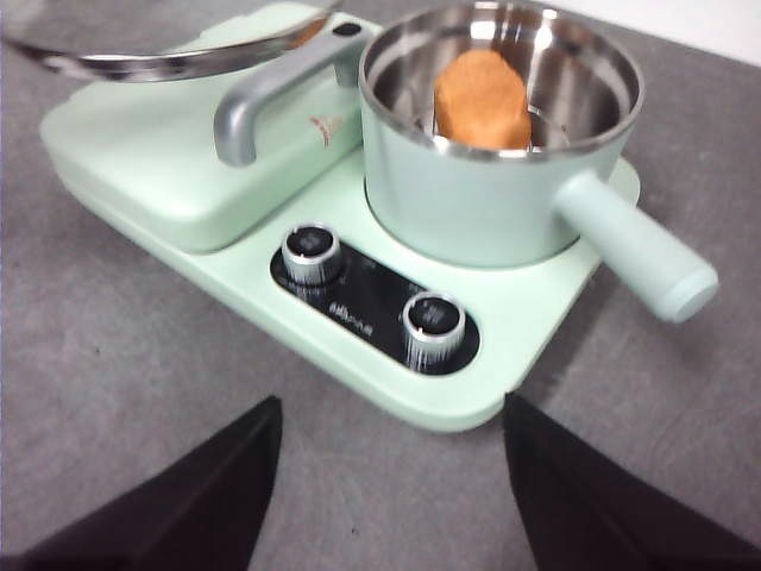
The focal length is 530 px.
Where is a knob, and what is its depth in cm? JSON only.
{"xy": [432, 315], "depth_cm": 27.7}
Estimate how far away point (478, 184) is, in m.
0.27
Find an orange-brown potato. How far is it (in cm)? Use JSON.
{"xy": [482, 106], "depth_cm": 29.2}
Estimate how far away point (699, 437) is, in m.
0.32
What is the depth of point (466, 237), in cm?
30.2
